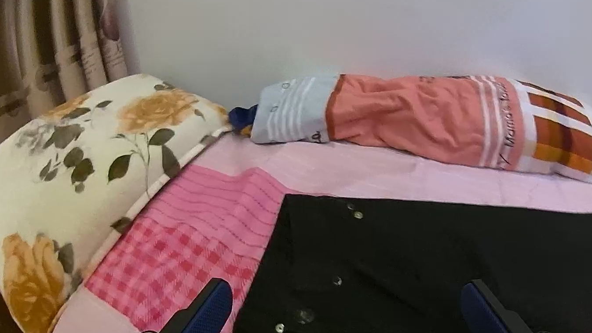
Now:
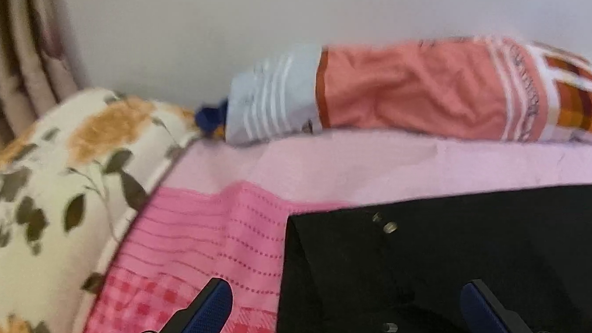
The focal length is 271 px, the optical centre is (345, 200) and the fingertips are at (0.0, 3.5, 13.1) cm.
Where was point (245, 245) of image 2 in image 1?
[249, 212]
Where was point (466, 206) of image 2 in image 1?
[425, 211]
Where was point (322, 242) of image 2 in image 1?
[306, 219]
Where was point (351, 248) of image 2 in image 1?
[325, 224]
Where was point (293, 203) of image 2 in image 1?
[292, 189]
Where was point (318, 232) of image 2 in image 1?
[303, 209]
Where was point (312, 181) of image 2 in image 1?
[309, 176]
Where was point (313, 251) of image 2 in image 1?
[297, 224]
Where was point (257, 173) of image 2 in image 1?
[269, 164]
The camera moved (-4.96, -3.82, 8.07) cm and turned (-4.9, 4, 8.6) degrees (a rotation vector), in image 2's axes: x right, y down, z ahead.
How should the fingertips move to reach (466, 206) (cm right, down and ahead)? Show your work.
Match in image 1: (425, 211)
Lens distortion: too large to triangulate
Depth ≈ 27.0 cm
Right of the camera ≈ 13.0 cm
Down from the camera ≈ 0.7 cm
From the fingertips = (right, down, depth) − fingertips = (13.0, 0.7, 27.0) − (0.0, 3.5, 13.1) = (13.0, -2.8, 13.9) cm
Between the fingers? no
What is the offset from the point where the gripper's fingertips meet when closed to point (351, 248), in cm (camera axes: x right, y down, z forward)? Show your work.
Match in image 1: (325, 224)
Lens distortion: small
Without the rotation = (325, 224) rotated by (4.9, -4, -8.6) degrees = (308, 205)
Parallax in x = 308 − 351 = -43 px
Pixels from centre = 308 − 345 = -37 px
Depth = (focal length × move right − pixels from centre × move ahead) / parallax = (271 × (-4.96) − (-37) × 8.07) / (-43) = (-1344.16 − (-298.59)) / (-43) = -1045.57 / (-43) = 24.3 cm
Right of the camera = (x − centre x) × depth / focal length = (351 − 345) × 24.3 / 271 = 0.5 cm
Down from the camera = (y − centre y) × depth / focal length = (248 − 200) × 24.3 / 271 = 4.3 cm
From the fingertips = (right, down, depth) − fingertips = (0.5, 4.3, 24.3) − (0.0, 3.5, 13.1) = (0.5, 0.8, 11.2) cm
Between the fingers? no
